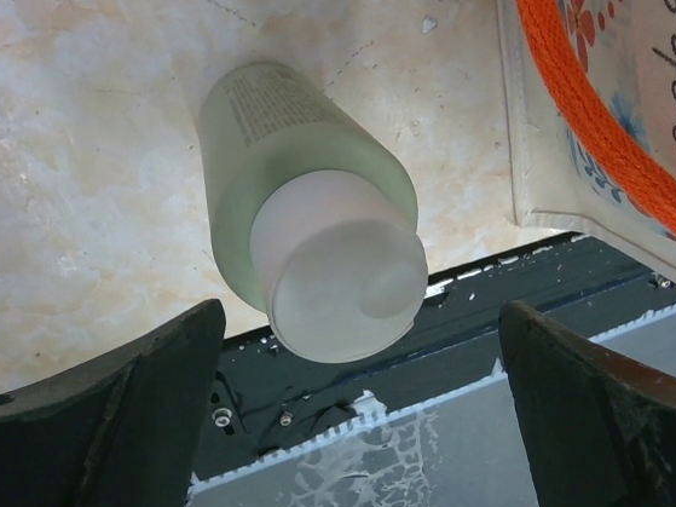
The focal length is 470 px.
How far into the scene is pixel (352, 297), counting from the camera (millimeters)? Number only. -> 125
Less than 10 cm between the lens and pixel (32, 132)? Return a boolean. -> false
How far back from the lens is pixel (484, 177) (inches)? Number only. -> 12.2
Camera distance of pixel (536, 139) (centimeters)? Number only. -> 29.6
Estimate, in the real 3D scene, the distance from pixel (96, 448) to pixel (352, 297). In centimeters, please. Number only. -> 6.6
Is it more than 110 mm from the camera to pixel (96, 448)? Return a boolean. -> false
